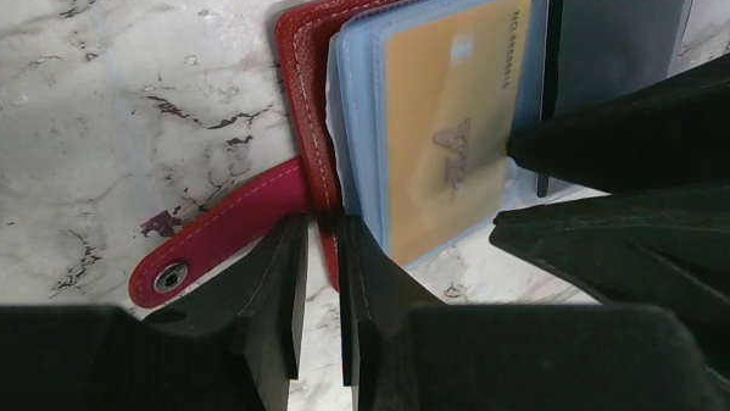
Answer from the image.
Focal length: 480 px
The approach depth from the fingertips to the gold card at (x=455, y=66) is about 3 cm.
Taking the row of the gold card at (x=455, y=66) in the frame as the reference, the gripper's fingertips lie below it.
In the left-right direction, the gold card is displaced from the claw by 4 cm to the right.
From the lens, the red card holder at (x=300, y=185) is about 14 cm away.
